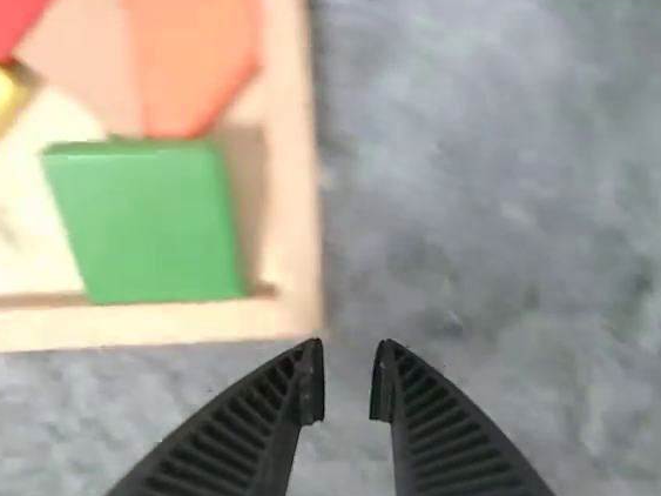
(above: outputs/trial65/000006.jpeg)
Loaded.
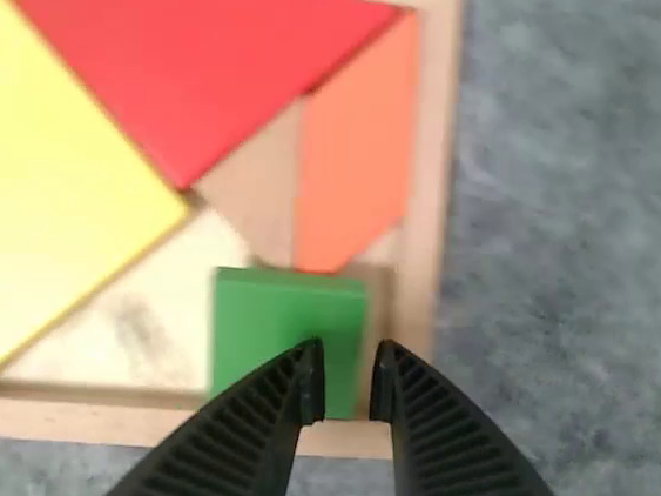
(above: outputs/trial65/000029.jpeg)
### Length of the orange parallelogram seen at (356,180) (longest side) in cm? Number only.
5.4

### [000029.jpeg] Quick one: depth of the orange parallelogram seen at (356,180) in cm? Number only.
13.7

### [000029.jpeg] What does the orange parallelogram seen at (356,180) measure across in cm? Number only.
2.9

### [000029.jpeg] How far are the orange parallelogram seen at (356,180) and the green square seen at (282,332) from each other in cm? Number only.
4.3

